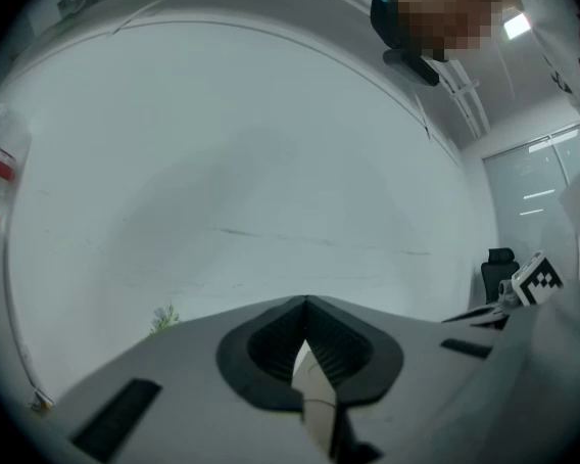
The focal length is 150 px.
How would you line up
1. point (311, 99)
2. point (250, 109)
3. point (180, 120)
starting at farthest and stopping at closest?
1. point (311, 99)
2. point (250, 109)
3. point (180, 120)

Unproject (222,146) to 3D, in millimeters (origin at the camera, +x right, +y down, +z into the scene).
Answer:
(-173, -210, 338)

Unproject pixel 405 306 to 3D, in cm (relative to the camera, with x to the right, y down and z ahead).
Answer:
(48.1, 32.3, 52.0)

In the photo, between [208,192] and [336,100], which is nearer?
[208,192]

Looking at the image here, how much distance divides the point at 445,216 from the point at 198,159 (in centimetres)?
128.8

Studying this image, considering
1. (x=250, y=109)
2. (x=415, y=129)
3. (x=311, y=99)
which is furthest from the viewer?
(x=415, y=129)

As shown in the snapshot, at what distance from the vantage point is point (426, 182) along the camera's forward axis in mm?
647

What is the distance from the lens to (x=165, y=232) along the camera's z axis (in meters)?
0.29

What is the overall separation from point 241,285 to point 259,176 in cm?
26.4

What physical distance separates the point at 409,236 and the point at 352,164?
40.1cm

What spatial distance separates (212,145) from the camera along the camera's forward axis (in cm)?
33.1

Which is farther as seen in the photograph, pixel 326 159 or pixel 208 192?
pixel 326 159

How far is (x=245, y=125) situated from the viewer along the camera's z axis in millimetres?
359

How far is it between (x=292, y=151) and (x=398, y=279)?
599 mm

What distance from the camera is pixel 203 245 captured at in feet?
1.04

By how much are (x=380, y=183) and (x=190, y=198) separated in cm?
60.7

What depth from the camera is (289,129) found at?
0.40 m

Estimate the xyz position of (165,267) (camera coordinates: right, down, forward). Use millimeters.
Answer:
(-269, 79, 288)

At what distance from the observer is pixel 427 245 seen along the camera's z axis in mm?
600

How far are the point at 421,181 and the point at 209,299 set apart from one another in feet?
3.32

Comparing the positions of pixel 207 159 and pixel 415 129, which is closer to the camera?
pixel 207 159

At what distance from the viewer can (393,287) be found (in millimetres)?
497

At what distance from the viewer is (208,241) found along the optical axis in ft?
1.06
